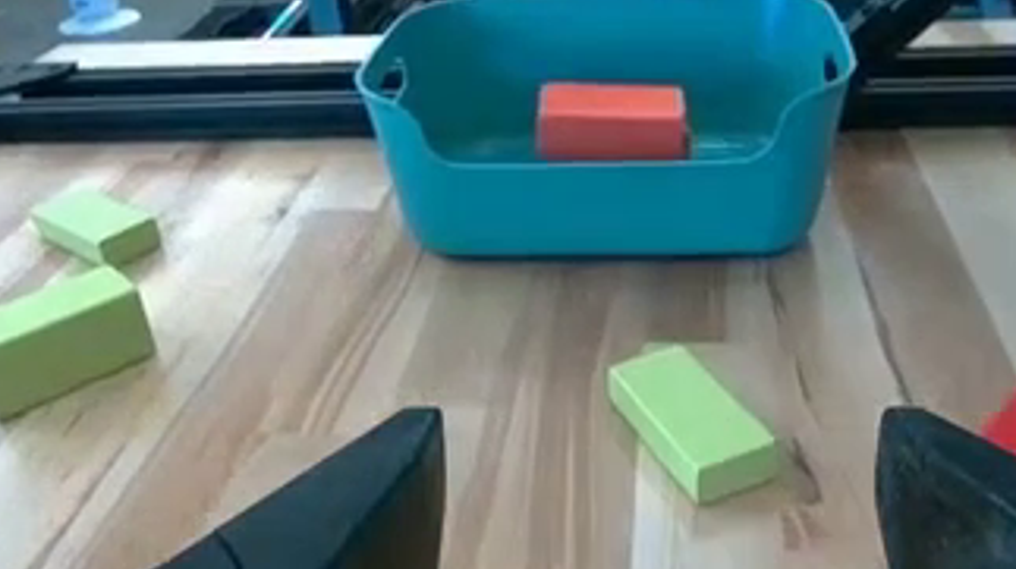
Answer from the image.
Which edge of the photo, left or right, is the teal bin at pixel (750, 42) nearer to? Return JSON.
Answer: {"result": "right"}
Which would hide a smaller part of the camera image when carried close to the lens, the teal bin at pixel (750, 42) or the green block at pixel (709, 441)? Return JSON.
Answer: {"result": "the green block"}
If claim one is that the green block at pixel (709, 441) is narrower than the teal bin at pixel (750, 42) and claim two is that the green block at pixel (709, 441) is wider than the teal bin at pixel (750, 42), which is accurate, claim two or claim one? Return JSON.
Answer: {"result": "claim one"}
